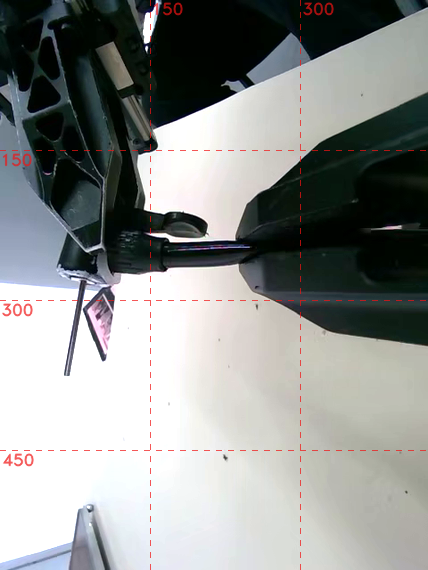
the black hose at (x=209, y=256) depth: 99 millimetres
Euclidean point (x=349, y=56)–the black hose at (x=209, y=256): 198 millimetres
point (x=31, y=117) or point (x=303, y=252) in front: Point (x=303, y=252)
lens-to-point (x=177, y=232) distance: 109 millimetres
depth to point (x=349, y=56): 218 millimetres
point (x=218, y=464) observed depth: 287 millimetres
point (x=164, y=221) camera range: 106 millimetres
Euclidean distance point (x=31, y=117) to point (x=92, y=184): 31 millimetres
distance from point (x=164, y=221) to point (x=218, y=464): 247 millimetres
